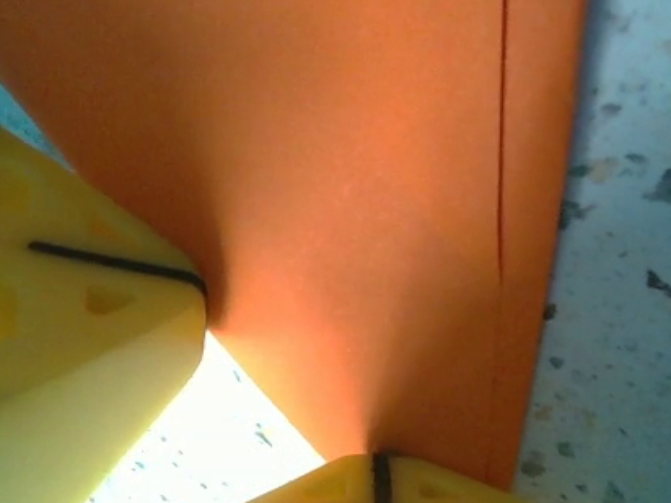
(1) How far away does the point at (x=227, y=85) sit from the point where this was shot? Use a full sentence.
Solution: The scene depth at the point at (x=227, y=85) is 7.3 cm.
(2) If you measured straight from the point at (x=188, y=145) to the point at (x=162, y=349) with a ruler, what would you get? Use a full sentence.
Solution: The actual distance between the point at (x=188, y=145) and the point at (x=162, y=349) is close to 2.5 cm.
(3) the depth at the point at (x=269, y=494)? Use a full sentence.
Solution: The camera sees the point at (x=269, y=494) at a depth of 7.7 cm.
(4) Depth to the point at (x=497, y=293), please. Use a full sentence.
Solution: From the lens, the point at (x=497, y=293) is about 6.8 cm away.
